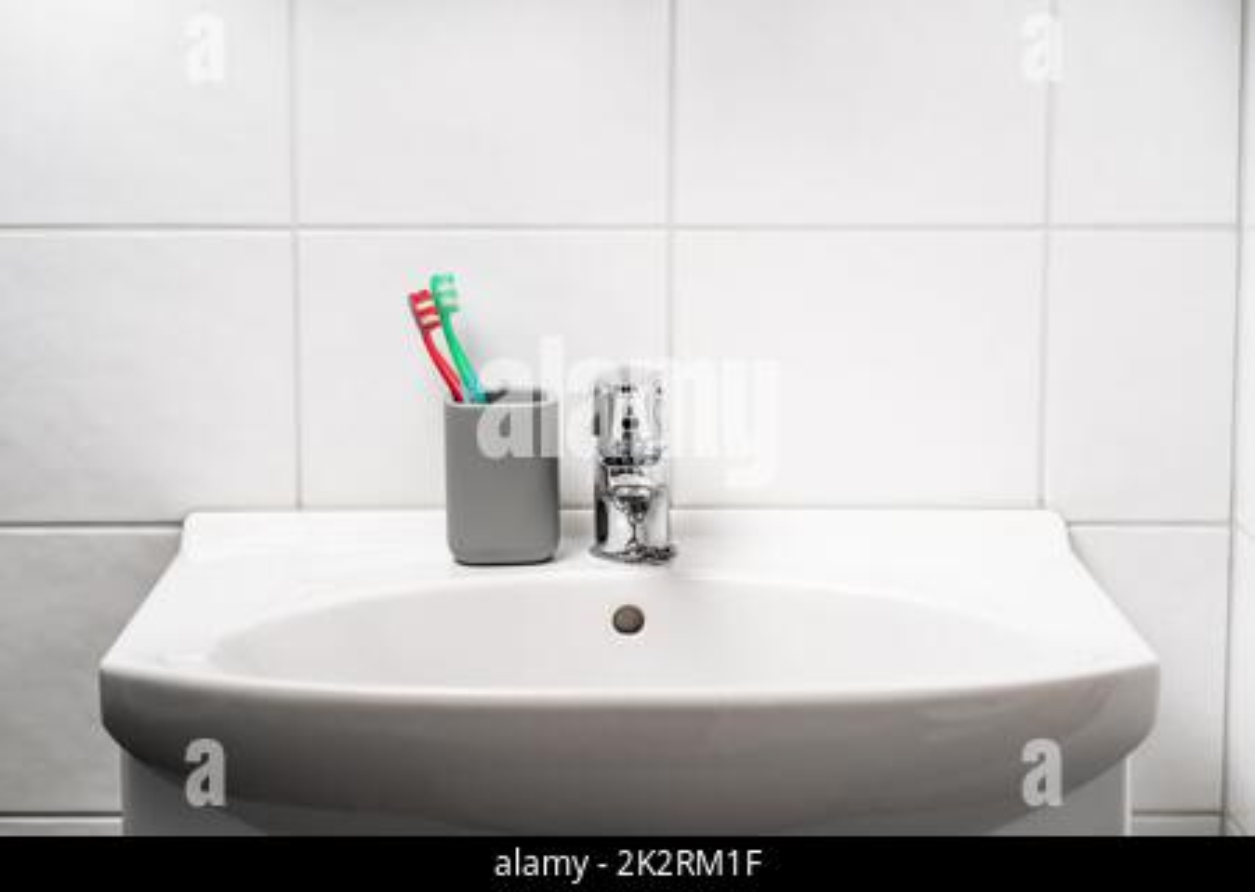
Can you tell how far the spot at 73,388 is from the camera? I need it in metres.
1.580
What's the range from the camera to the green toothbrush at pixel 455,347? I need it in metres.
1.509
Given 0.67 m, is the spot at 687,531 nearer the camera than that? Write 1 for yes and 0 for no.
0
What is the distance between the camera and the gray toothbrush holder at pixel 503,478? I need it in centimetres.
148.3
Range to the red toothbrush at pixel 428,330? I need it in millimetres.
1512
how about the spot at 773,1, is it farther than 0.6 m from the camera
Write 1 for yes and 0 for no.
1
